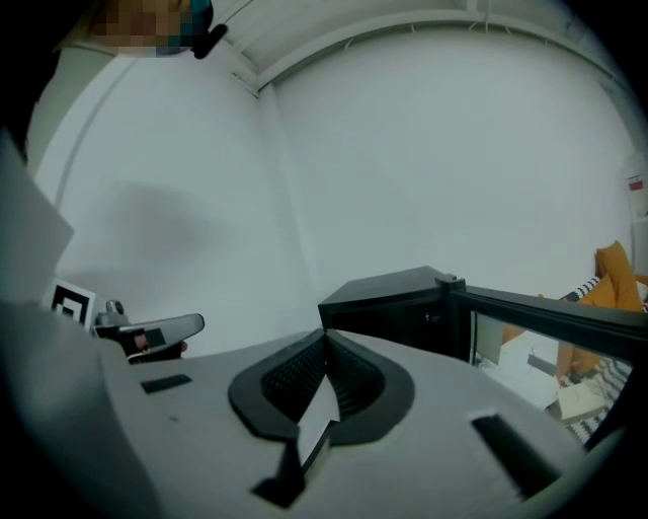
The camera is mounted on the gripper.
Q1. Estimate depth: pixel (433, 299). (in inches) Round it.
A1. 13 in.

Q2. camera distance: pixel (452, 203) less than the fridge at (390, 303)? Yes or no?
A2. No.

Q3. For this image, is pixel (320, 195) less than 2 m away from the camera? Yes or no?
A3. Yes.

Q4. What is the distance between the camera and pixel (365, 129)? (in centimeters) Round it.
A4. 70 cm.

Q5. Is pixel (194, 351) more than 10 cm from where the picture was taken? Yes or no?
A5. Yes.

